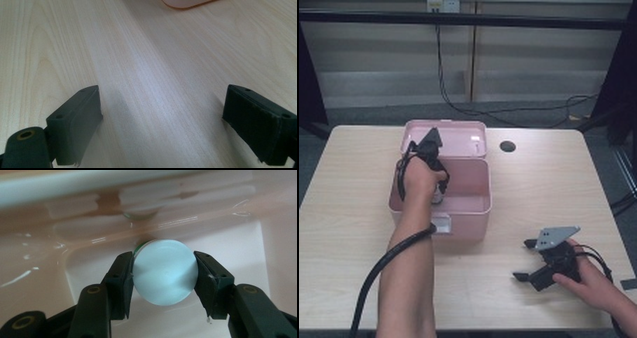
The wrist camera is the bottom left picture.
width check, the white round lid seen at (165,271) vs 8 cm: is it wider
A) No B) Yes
A
